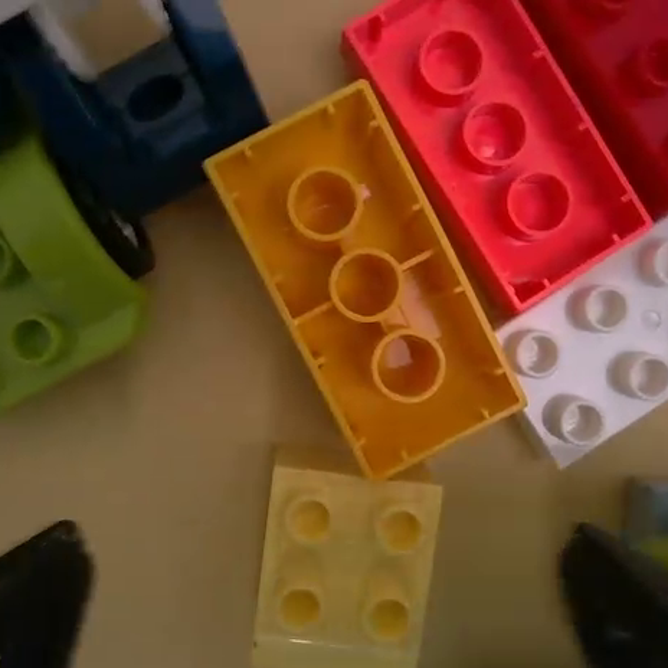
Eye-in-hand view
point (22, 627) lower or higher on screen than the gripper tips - Lower.
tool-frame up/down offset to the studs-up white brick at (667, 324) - Up 2.7 centimetres.
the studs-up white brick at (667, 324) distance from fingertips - 8.4 centimetres.
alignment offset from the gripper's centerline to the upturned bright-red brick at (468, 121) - Right 2.9 centimetres; up 6.5 centimetres.
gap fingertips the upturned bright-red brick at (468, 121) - 8.7 centimetres.
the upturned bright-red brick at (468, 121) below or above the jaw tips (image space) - Above.
